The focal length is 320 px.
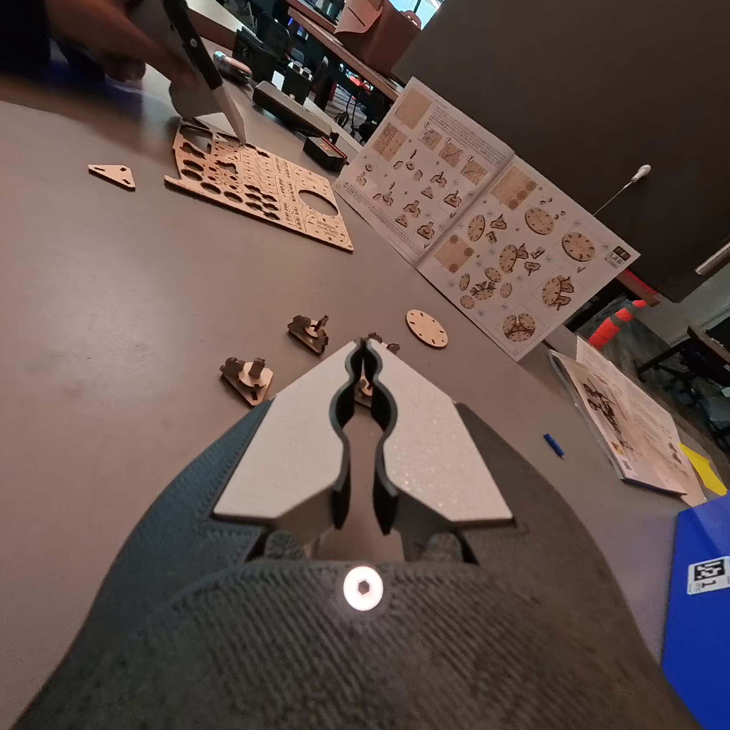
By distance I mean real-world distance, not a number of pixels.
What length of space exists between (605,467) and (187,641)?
418 millimetres

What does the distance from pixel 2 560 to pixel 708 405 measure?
5562 mm

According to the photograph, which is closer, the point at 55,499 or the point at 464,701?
the point at 464,701

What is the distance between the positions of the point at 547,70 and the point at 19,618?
0.601m

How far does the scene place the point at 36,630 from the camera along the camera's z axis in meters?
0.096

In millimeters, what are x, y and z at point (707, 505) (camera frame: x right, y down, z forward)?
(356, 147, 327)

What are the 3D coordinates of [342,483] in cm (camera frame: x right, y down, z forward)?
(-0.5, 2.7, 7.1)

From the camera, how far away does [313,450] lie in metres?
0.078

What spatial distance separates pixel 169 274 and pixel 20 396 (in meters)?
0.109

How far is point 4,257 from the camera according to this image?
16.5 cm

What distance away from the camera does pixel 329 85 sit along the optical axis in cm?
212.9

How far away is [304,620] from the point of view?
4.6 cm

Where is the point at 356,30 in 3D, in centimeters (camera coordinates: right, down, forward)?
(-4.8, -184.6, 177.8)

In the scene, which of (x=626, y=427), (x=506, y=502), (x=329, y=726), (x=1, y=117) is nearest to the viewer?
(x=329, y=726)

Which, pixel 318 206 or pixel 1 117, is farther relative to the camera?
pixel 318 206

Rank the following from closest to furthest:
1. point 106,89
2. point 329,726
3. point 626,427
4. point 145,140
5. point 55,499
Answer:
point 329,726
point 55,499
point 145,140
point 106,89
point 626,427

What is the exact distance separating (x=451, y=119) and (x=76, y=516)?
0.508m

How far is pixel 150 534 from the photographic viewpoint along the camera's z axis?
0.198 feet

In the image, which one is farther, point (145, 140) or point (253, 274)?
point (145, 140)

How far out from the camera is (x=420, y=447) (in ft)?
0.261

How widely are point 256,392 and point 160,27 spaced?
36.1 cm

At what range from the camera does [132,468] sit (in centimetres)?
13.4

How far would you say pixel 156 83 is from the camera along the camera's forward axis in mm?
392
